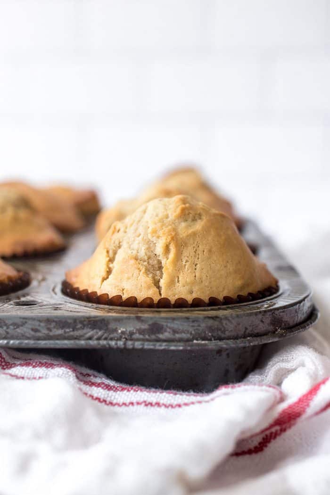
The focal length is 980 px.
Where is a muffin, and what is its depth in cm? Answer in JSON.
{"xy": [173, 258], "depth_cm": 32.3}
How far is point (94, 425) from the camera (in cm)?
28.9
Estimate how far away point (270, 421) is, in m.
0.289
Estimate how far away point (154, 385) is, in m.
0.315
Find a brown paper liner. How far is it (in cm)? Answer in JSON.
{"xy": [162, 301], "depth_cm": 31.5}
